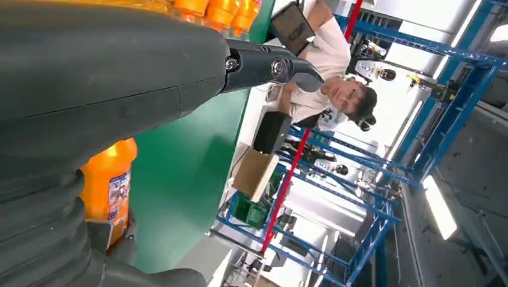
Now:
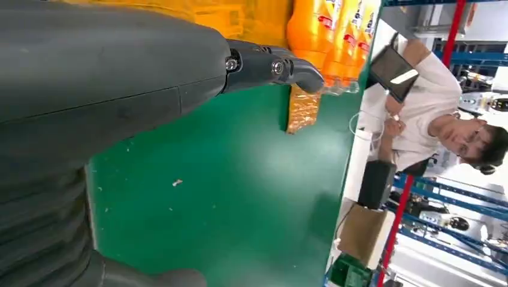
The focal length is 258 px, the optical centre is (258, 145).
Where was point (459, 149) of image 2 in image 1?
[341, 105]
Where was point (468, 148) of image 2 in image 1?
[348, 104]
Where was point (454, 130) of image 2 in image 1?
[339, 89]
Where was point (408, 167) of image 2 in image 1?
[302, 120]
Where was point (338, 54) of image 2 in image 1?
[225, 2]
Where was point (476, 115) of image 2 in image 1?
[368, 81]
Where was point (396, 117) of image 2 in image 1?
hidden
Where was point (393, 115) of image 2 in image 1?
hidden
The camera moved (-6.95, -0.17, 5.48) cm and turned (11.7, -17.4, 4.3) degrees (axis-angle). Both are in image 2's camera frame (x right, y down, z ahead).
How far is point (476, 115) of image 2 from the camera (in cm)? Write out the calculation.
Same point in image 1: (368, 81)
Lens distortion: small
With the camera's turn undone = (368, 81) rotated by (-11.7, 17.4, -4.3) degrees = (467, 116)
Shift in x = 467 - 476 = -9 px, too small to triangulate
Depth: about 283.9 cm
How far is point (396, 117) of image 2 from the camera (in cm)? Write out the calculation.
Same point in image 1: hidden, so can't triangulate
Depth: about 116.8 cm
